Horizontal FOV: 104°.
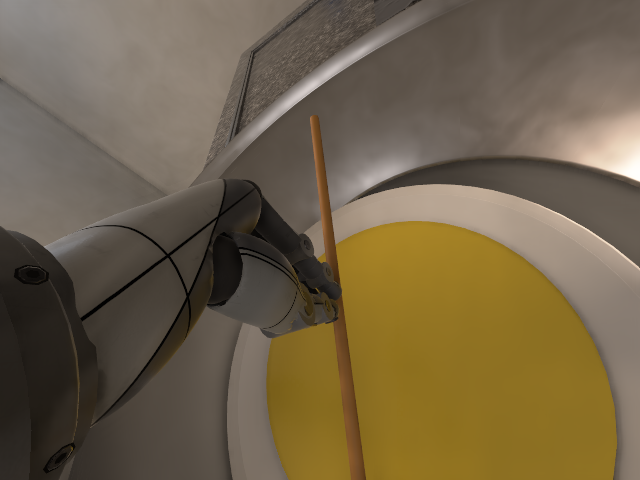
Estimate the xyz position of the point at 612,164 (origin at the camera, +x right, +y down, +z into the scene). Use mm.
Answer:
(308, -80, 264)

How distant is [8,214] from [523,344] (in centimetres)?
334.0

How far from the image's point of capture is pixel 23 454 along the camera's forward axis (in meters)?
0.033

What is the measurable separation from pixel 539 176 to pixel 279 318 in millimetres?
367

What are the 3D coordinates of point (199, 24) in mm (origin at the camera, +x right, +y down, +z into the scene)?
(-1093, -1954, 2269)

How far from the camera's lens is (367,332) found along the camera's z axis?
0.272m

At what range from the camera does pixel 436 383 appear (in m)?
0.219

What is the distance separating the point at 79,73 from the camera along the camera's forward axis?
244.5 centimetres

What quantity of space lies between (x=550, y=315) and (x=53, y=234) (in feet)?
10.987

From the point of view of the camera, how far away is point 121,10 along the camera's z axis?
7.047 ft

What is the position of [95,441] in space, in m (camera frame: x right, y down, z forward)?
(-0.233, 0.209, 0.260)

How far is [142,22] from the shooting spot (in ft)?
7.279

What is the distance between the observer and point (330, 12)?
1.264m

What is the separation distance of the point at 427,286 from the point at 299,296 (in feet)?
0.652

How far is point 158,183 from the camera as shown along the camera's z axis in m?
3.463

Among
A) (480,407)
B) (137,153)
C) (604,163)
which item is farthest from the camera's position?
(137,153)

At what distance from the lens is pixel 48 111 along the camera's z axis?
2.661 meters

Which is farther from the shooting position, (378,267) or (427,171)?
(427,171)

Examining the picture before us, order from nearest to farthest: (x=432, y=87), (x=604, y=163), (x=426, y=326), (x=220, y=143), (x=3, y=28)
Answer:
(x=426, y=326) → (x=604, y=163) → (x=432, y=87) → (x=220, y=143) → (x=3, y=28)

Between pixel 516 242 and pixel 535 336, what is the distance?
88mm

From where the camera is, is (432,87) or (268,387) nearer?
(268,387)

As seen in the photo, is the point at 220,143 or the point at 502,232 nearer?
the point at 502,232

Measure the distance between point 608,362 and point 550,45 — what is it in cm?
33.2
